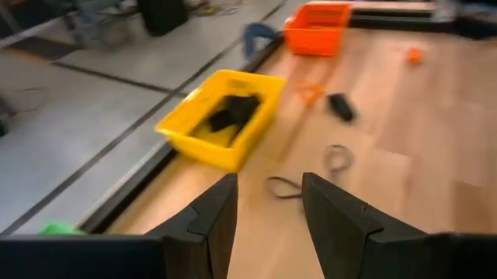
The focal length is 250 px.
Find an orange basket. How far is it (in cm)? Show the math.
Location: (304, 42)
Edges: (285, 26), (344, 30)
Size in pixels = √((344 - 285)² + (30 - 26)²) = 59 px
Physical size ≈ 11.4 cm
Distance from the camera = focal length · physical size / size in pixels = 250 · 11.4 / 59 = 48.3 cm
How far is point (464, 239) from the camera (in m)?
0.036
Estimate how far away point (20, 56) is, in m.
3.259
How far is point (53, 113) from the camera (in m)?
2.163
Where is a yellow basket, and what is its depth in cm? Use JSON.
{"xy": [203, 144], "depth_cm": 28.0}
